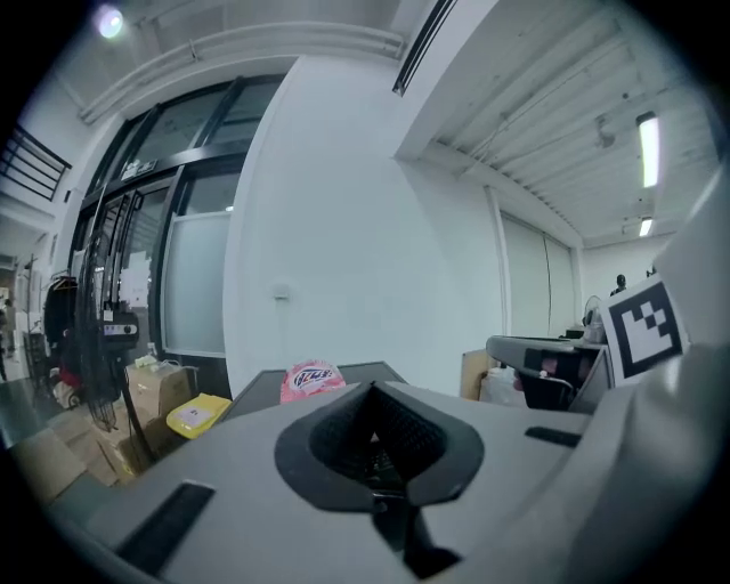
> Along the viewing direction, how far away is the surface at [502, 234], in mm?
1426 millimeters.
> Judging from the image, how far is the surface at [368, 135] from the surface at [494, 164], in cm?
137.2 centimeters.
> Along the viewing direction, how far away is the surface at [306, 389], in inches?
19.6 inches.
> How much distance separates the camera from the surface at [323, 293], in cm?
103.2 centimeters.
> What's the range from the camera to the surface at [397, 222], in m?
1.170 meters.
